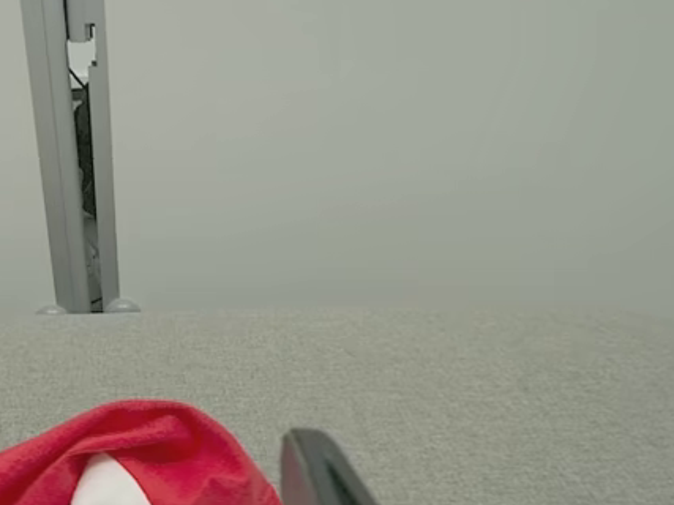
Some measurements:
- Estimate how far from the lens the surface at (441, 161) is. Report lengths in cm. Format: JSON
- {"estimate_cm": 78.8}
- Any idea how far the surface at (52, 270) is from the surface at (278, 385), in cm? Format: JSON
- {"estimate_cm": 43.3}
- What's the range from the camera to the surface at (666, 382), in cm? Format: JSON
- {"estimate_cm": 45.2}
- Estimate how far from the lens the surface at (330, 226) is. Report lengths in cm. Format: JSON
- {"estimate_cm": 79.3}
